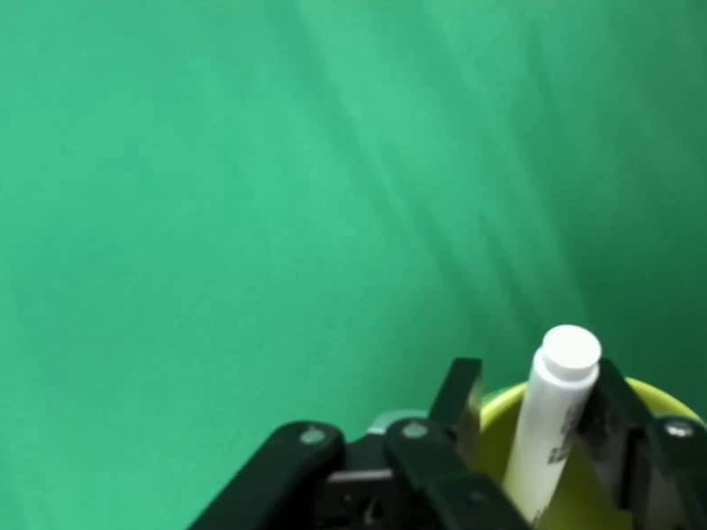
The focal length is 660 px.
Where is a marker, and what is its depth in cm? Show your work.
Location: (563, 372)
Opposite edges: (519, 412), (572, 432)
Size in the image = √((572 - 519)² + (432 - 412)²) = 57 px
Actual size ≈ 1.3 cm
Depth = focal length · actual size / size in the image = 660 · 1.3 / 57 = 15.1 cm
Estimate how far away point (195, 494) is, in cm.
25.5
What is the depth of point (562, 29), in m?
0.281
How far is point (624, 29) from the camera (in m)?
0.282
